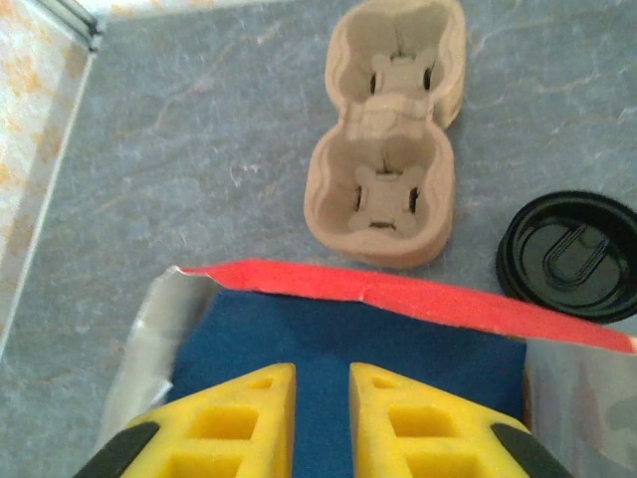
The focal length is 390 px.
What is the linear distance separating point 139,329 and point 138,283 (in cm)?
36.0

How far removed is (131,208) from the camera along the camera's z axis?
46.1 centimetres

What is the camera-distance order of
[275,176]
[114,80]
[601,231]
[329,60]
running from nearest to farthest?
1. [601,231]
2. [329,60]
3. [275,176]
4. [114,80]

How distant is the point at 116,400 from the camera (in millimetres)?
106

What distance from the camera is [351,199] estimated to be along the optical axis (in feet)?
1.06

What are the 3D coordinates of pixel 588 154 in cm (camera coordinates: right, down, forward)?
(22.1, -6.7, 31.9)

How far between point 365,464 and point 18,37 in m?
0.70

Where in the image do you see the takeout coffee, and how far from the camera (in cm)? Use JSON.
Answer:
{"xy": [572, 254], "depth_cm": 26.2}

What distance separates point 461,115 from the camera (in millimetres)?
362

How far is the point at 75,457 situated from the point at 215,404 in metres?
0.46

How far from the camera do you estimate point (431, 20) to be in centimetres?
30.5

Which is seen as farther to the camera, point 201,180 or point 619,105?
point 201,180

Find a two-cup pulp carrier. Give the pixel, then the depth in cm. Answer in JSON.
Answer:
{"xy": [388, 179], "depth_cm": 32.0}

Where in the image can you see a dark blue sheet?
[348,344]

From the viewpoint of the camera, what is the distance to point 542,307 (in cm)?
24.9

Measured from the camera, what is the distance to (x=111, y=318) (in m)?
0.43

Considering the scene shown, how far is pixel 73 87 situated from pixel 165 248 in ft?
1.23

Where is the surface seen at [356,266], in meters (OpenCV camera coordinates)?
(0.032, 0.028, 0.359)

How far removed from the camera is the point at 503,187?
33.5cm

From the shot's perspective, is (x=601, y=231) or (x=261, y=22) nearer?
(x=601, y=231)
